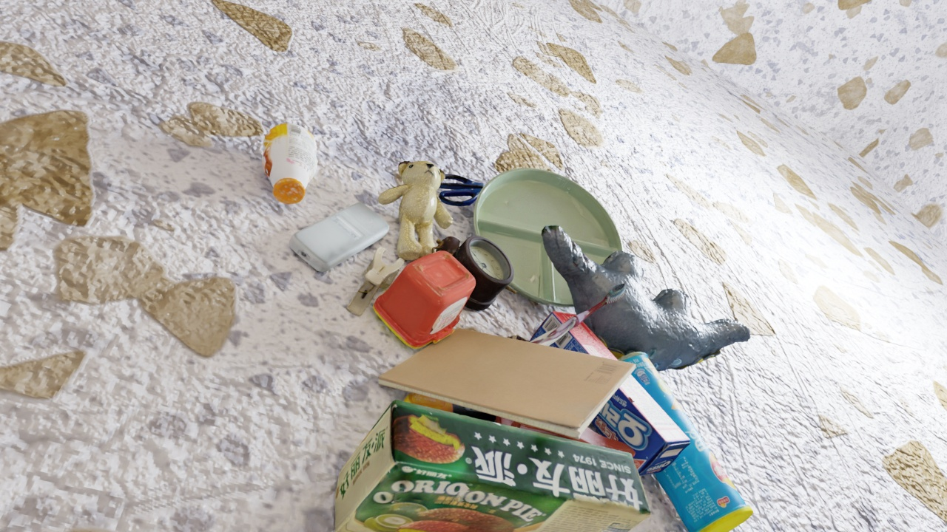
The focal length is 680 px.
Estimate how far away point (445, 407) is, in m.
0.68
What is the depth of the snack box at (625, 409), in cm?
76.5
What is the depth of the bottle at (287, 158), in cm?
79.6
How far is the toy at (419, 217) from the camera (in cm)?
86.4
